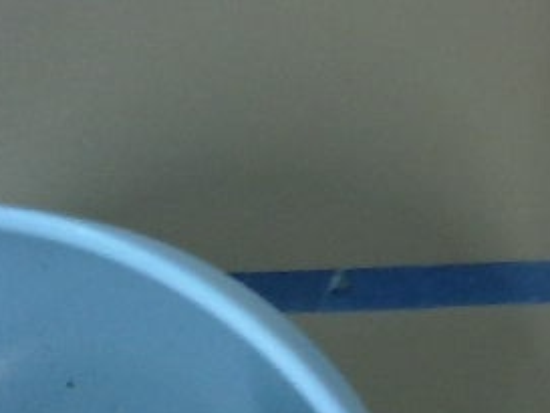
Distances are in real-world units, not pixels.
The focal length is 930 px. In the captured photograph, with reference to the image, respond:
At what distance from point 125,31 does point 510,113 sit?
3.70 inches

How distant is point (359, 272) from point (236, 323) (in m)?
0.057

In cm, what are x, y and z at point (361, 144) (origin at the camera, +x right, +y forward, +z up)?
(2.1, 22.3, 1.5)

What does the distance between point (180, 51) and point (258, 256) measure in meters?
0.052

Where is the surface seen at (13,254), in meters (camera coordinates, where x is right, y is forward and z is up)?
(-0.047, 0.171, -0.009)

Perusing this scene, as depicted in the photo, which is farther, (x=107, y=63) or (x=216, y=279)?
(x=107, y=63)

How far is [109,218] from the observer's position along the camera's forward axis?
0.745ft

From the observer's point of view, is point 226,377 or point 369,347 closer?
point 226,377

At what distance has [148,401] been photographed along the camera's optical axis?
0.189m

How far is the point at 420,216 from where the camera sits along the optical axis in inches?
8.71

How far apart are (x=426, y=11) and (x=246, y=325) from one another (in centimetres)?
9.6

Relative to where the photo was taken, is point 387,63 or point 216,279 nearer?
point 216,279

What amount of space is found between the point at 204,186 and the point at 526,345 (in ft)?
0.282

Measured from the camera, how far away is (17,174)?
0.750 ft

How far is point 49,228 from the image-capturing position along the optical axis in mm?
164

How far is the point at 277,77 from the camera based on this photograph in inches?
8.86

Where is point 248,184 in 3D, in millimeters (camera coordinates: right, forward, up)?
(-6, 225, 5)

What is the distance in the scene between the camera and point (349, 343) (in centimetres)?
22.1

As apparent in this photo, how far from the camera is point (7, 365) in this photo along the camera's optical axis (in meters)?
0.189

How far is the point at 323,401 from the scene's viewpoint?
0.162m
